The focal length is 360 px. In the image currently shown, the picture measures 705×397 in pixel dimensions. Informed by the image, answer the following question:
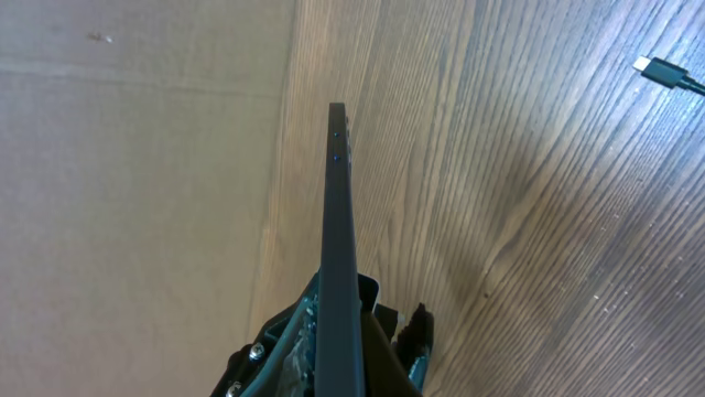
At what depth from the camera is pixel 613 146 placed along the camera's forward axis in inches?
9.89

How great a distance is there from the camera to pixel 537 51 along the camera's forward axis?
0.279 metres

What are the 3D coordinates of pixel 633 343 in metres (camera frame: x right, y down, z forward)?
(0.208, 0.107, 0.258)

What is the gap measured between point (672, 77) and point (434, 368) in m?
0.337

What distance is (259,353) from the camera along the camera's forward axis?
156 millimetres

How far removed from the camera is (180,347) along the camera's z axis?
64.9cm

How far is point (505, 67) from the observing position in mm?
298

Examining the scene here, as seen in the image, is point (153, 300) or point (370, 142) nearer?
point (370, 142)

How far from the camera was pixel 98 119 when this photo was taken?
40.8cm

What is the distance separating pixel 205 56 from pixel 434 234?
1.159ft

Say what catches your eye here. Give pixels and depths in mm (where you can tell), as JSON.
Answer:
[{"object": "cardboard wall", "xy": [143, 165], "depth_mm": 463}, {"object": "phone", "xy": [340, 242]}]

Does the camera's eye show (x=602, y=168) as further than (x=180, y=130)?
No

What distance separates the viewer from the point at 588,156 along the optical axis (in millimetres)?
263

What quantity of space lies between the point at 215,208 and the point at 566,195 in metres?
0.475

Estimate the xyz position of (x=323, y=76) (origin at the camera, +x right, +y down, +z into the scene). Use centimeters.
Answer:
(-3.4, -15.8, 46.9)

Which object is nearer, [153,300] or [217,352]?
[153,300]

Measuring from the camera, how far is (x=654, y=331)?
24.8 centimetres

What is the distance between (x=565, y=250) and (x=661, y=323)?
0.073 meters
